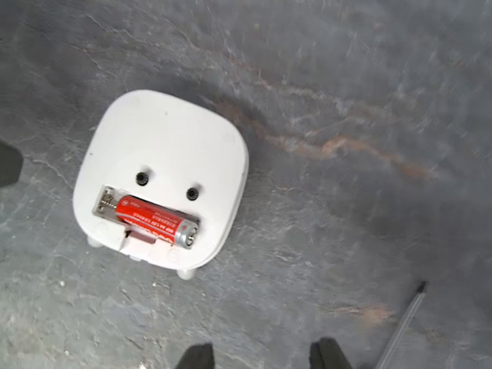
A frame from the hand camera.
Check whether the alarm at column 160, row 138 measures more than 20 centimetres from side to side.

no

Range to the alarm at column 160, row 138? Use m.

0.205 metres

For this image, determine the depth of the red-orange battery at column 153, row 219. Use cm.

19.5 centimetres

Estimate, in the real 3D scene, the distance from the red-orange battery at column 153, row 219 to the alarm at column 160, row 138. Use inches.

1.7 inches

